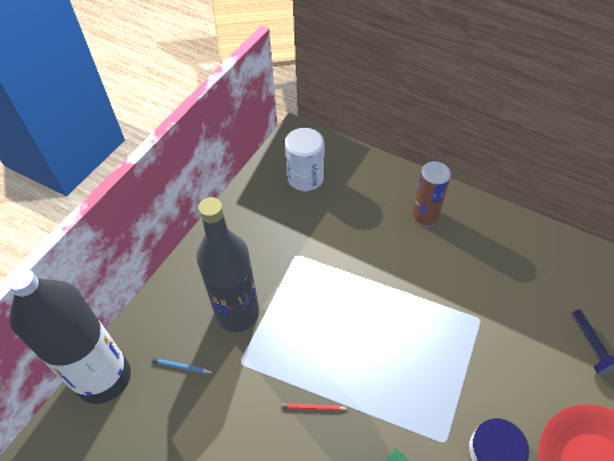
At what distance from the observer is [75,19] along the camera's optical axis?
195.1 cm

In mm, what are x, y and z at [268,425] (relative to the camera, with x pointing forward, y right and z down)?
(904, -60, 305)

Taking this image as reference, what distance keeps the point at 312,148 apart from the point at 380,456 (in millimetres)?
555

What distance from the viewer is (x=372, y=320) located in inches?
39.52

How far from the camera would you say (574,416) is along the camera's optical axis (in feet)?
2.88

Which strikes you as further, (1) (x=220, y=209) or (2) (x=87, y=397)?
(2) (x=87, y=397)

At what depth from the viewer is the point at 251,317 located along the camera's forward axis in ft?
3.22

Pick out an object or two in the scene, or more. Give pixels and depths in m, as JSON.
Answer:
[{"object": "bottle", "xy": [67, 336], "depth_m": 0.759}, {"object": "can", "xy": [304, 159], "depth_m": 1.094}]

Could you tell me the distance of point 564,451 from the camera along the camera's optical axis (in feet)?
2.83

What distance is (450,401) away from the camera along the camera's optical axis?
0.92 meters

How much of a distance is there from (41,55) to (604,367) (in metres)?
1.81

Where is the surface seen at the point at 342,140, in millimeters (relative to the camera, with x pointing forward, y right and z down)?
(1256, 79, -194)

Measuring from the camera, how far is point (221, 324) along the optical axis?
3.247 feet

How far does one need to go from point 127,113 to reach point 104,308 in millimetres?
1623

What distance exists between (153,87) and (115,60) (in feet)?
0.86

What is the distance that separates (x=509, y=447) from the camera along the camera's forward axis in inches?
32.99
